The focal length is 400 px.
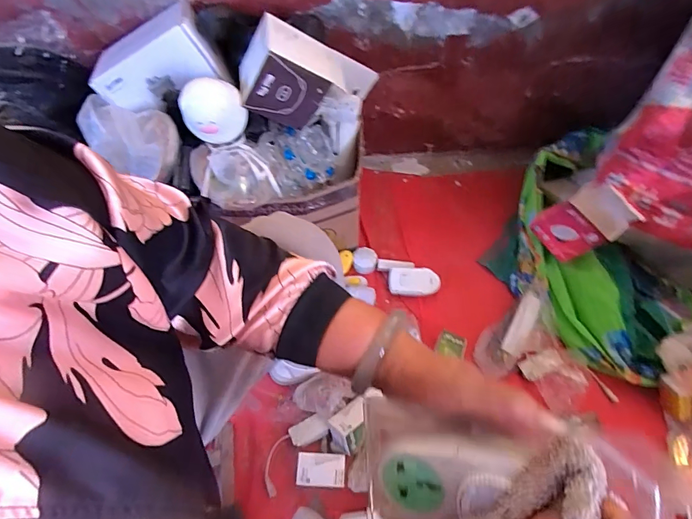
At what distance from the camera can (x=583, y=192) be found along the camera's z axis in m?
0.733

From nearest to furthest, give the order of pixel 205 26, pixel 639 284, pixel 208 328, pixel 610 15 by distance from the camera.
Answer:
pixel 208 328 < pixel 205 26 < pixel 610 15 < pixel 639 284

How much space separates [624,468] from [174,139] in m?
0.694

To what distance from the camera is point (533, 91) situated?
95.7cm

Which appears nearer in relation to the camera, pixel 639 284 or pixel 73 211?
pixel 73 211

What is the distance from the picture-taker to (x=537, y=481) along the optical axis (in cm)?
21.3

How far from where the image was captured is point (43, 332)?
8.37 inches

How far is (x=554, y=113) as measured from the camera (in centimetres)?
100.8

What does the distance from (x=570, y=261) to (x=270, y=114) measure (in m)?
0.642

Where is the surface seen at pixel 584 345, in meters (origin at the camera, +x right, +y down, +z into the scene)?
(0.475, 0.172, 0.791)

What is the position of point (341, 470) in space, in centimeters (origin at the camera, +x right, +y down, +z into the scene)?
(-0.9, 36.2, 68.1)

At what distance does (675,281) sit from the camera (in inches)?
33.19

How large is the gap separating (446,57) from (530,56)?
0.635 feet

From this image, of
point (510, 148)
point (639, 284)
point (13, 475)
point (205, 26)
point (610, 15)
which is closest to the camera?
point (13, 475)

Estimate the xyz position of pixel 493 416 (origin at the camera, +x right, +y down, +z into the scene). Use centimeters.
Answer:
(9.0, 9.6, 24.3)

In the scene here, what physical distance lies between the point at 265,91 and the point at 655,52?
88.5 centimetres

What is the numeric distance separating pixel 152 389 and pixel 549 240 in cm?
76.9

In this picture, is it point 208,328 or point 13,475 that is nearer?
point 13,475

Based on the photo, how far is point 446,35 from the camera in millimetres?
803

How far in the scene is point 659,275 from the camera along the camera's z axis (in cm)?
85.4

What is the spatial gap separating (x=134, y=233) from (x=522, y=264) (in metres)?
0.808

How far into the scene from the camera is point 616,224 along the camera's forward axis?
724mm
